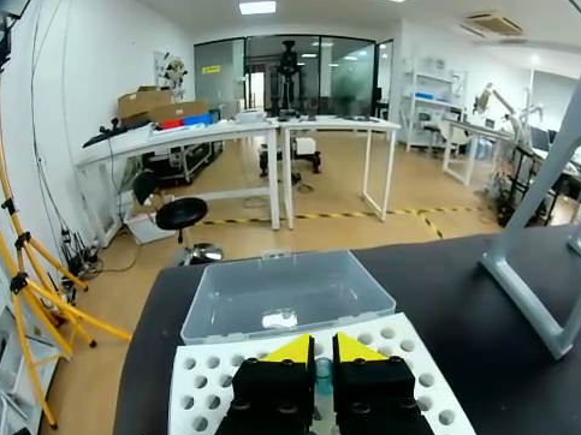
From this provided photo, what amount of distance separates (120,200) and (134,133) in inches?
34.93

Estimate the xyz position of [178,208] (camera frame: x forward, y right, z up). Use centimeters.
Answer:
(138.1, -64.8, 6.2)

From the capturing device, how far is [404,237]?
1674mm

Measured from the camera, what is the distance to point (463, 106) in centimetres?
376.2

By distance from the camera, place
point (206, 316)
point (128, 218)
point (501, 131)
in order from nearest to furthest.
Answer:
point (206, 316) → point (128, 218) → point (501, 131)

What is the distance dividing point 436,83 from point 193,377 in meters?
5.121

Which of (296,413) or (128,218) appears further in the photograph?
(128,218)

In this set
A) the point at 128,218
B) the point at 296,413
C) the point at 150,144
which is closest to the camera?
the point at 296,413

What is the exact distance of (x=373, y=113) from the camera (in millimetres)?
5347

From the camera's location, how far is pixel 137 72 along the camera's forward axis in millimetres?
2487

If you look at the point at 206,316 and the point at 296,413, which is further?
the point at 206,316

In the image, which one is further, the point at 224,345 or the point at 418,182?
the point at 418,182

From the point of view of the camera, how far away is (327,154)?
11.873 feet

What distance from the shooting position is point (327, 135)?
4.991 metres

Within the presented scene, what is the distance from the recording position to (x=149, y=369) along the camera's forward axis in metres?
0.158

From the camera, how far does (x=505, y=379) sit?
0.118m

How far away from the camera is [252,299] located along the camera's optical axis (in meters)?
0.215

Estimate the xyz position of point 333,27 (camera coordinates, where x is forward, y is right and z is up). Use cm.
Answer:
(433.5, 76.1, 415.4)

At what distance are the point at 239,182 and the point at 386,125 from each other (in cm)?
174.7

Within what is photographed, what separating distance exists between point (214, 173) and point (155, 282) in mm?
3024

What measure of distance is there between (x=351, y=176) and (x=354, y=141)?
2.009 meters

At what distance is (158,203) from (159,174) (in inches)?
45.72

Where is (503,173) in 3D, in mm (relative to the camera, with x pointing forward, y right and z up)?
(2159, 2404, 583)
